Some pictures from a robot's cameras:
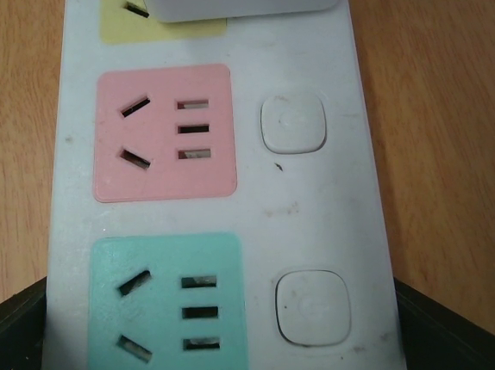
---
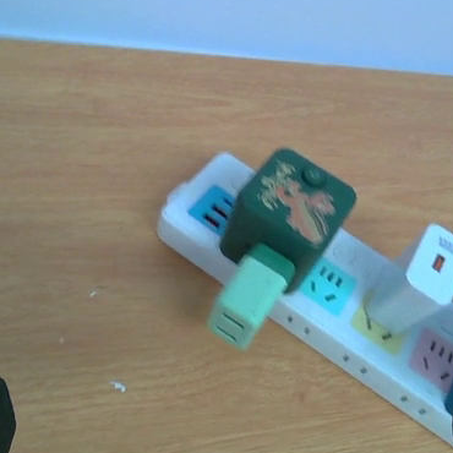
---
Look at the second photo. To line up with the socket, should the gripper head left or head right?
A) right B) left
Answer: A
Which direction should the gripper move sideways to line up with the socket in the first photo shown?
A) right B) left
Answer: B
